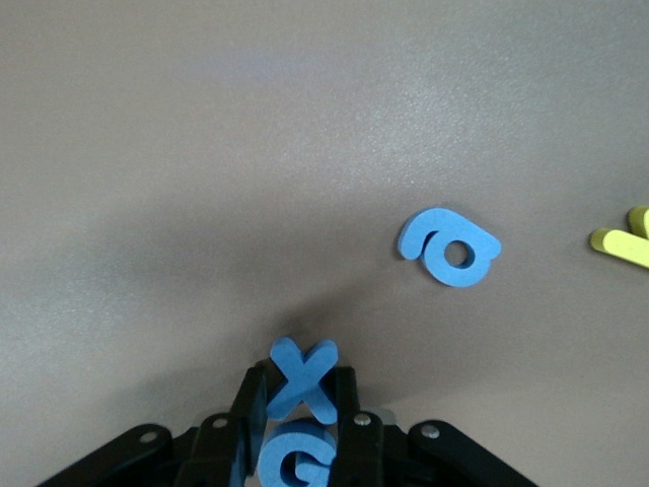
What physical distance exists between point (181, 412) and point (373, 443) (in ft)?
0.299

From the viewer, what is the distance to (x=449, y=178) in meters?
0.143

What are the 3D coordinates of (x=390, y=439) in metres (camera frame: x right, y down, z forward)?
(0.019, 0.057, 0.114)

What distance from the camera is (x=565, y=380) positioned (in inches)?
5.94

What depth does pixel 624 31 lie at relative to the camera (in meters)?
0.134

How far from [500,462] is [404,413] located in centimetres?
6.2

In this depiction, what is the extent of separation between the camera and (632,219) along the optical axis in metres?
0.140

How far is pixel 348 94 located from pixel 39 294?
14.3cm

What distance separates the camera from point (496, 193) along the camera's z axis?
0.143m

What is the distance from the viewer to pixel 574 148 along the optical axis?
0.140 meters

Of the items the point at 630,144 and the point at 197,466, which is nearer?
the point at 197,466

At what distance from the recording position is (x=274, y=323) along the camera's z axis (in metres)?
0.152

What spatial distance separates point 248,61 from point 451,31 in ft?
0.237

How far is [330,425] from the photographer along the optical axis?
6.13 inches

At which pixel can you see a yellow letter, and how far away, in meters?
(621, 242), 0.136 meters

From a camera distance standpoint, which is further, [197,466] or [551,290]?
[551,290]

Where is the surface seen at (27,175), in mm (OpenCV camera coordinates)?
(-114, -27, 148)
